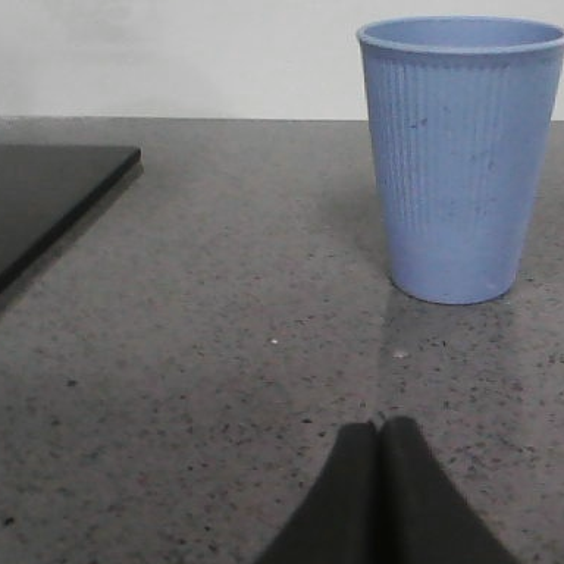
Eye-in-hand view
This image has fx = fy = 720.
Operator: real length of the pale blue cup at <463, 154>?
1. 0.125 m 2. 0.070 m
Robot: 1
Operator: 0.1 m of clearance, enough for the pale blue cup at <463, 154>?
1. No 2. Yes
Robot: 2
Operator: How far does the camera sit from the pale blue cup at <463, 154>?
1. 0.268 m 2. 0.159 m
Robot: 1
